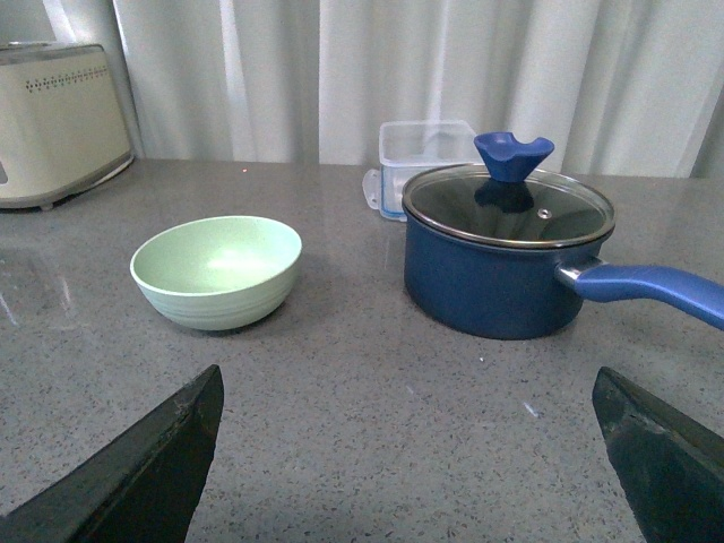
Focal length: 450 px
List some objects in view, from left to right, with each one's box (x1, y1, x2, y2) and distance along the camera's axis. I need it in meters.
- cream toaster: [0, 43, 133, 209], 0.581 m
- white curtain: [0, 0, 724, 178], 0.653 m
- light green bowl: [130, 216, 302, 330], 0.419 m
- clear plastic container: [363, 120, 482, 221], 0.709 m
- blue pot with lid: [403, 132, 724, 339], 0.304 m

